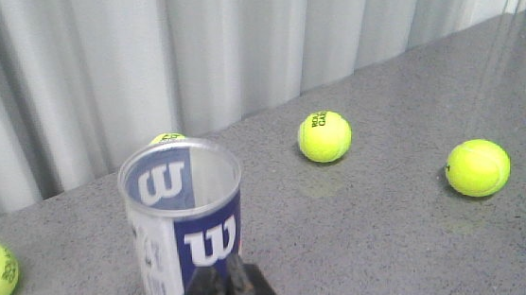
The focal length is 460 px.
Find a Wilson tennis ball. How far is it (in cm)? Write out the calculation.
Pixel: (324, 133)
Endpoints: (298, 136), (351, 136)
Apparent size = 351 - 298 = 53 px
True size ~ 6.6 cm
Distance from the camera = focal length * true size / apparent size = 460 * 6.6 / 53 = 57.3 cm
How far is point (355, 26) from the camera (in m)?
0.746
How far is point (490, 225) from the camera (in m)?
0.518
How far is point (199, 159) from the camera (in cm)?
31.0
